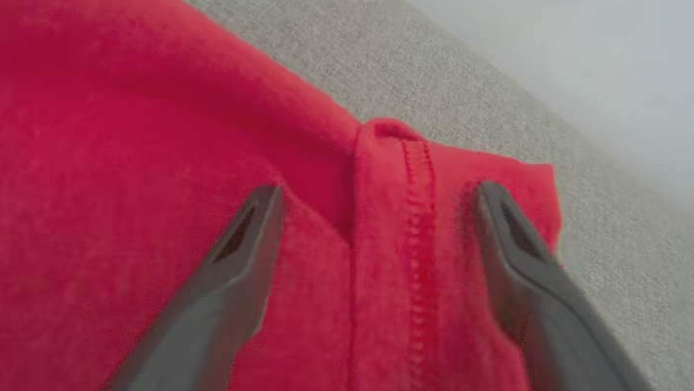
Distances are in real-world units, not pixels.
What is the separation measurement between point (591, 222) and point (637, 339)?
0.05m

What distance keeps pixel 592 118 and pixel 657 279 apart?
218mm

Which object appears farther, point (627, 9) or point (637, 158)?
point (637, 158)

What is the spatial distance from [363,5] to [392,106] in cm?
4.9

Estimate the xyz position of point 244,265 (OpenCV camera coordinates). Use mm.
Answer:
(-18, 12, 87)

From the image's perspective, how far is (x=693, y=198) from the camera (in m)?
0.38

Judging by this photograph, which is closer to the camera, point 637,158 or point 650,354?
point 650,354

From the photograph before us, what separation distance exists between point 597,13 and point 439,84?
0.20m

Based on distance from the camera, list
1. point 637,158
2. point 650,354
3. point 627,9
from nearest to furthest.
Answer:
point 650,354
point 627,9
point 637,158

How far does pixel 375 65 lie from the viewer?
16.6 cm

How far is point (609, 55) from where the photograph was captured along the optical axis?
1.061 feet

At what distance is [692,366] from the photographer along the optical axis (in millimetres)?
168

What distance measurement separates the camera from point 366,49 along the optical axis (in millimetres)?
169

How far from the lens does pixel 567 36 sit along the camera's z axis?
326 mm

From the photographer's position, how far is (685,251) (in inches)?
8.14

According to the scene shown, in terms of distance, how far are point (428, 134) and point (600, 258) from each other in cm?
8.2

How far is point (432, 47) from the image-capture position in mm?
190

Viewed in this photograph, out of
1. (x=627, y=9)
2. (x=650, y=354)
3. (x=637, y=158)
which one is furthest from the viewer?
(x=637, y=158)

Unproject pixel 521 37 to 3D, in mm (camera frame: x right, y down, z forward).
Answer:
(130, -118, 342)

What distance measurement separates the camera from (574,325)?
7.1 cm

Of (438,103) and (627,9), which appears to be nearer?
(438,103)

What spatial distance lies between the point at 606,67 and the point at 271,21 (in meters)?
0.28

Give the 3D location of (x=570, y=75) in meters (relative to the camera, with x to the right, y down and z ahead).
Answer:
(0.171, -0.092, 0.348)
